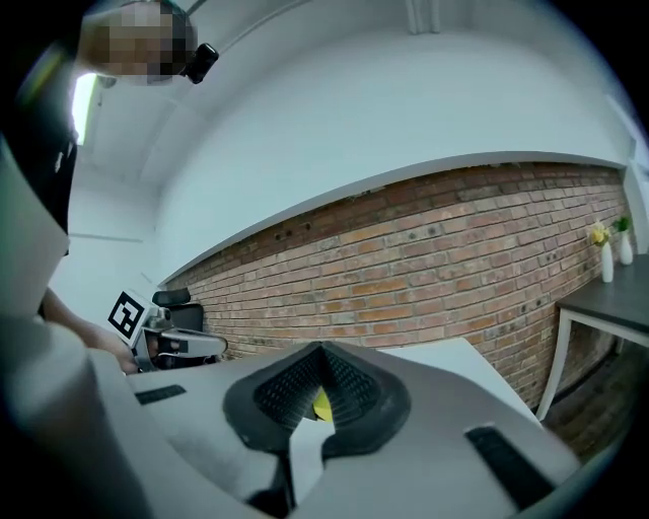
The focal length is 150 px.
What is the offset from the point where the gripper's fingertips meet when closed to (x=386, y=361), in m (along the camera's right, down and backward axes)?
(0.043, 0.005, 0.029)

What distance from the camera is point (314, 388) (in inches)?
3.77

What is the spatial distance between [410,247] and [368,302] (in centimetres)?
28.0

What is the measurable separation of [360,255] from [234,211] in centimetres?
71.2

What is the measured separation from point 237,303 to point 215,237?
0.448 meters

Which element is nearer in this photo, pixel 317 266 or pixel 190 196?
pixel 317 266

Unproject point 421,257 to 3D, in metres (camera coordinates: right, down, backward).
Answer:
(0.375, -0.020, -0.545)

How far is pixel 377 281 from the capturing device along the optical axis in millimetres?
607

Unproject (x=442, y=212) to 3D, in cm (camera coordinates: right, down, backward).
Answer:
(46.8, -20.3, -51.2)

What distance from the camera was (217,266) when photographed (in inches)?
39.93

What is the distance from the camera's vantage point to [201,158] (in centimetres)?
99.3

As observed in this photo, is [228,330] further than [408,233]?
Yes

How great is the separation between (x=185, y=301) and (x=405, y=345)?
5.179 feet

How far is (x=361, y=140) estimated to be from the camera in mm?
506

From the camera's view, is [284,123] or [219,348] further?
[284,123]

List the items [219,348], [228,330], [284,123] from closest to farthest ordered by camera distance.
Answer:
[219,348] < [284,123] < [228,330]

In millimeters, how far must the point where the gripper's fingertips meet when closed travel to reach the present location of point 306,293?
633

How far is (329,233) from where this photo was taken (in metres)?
0.691

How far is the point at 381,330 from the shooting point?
591 mm

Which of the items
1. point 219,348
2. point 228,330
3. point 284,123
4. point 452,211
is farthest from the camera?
point 228,330

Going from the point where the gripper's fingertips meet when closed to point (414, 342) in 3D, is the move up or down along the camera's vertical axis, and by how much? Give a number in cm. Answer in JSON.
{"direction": "down", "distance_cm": 27.2}

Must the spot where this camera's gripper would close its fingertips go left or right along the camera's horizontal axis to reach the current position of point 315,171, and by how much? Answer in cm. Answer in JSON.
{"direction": "left", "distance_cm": 3.4}

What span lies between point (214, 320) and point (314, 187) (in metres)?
1.240

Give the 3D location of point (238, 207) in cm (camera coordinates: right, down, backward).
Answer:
(-47.4, -30.4, -74.3)

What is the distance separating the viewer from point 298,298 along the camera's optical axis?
29.25 inches

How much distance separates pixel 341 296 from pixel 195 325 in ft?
4.094

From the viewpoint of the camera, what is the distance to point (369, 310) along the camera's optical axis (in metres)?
0.615
